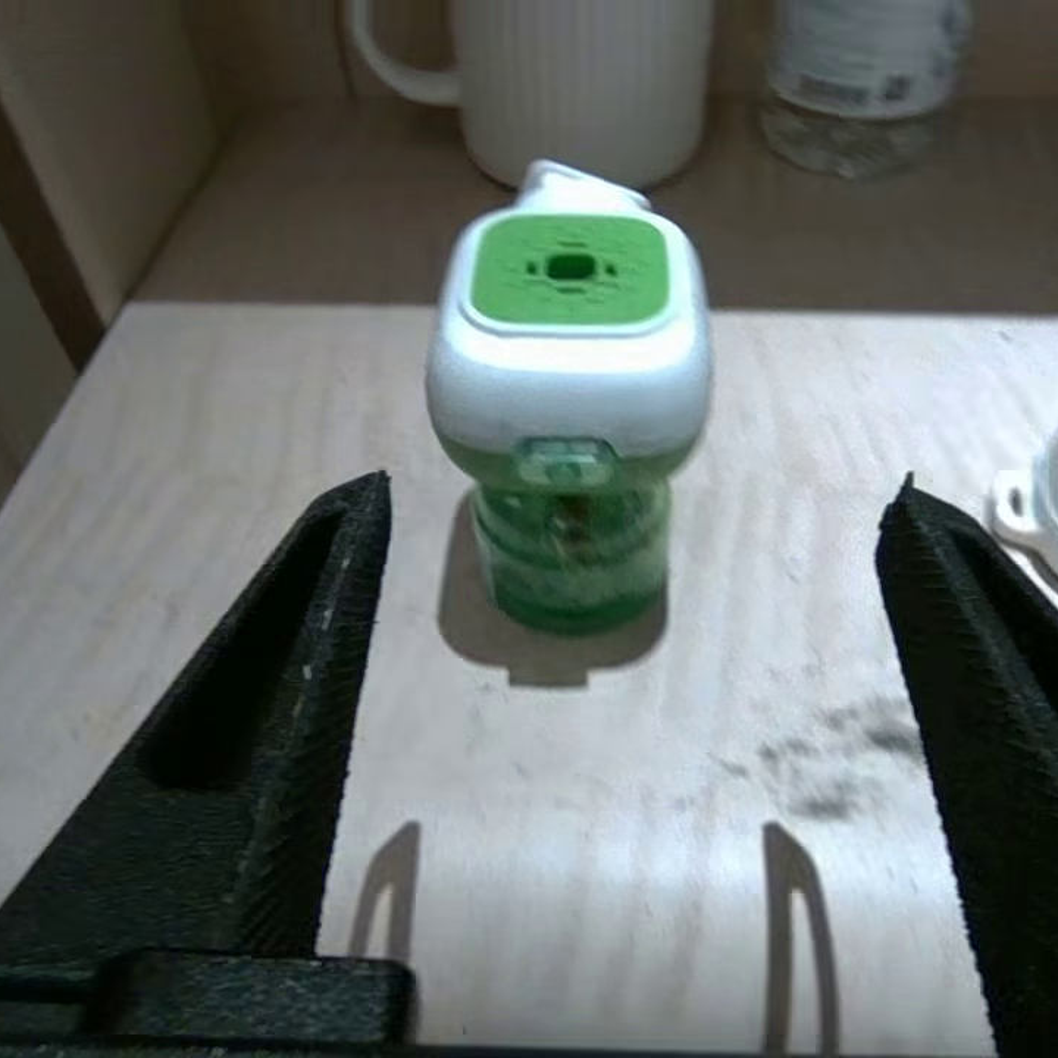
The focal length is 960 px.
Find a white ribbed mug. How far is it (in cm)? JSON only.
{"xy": [573, 83], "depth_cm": 30.6}
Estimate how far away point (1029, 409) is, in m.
0.26
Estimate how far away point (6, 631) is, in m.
0.22
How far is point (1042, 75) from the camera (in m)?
0.38
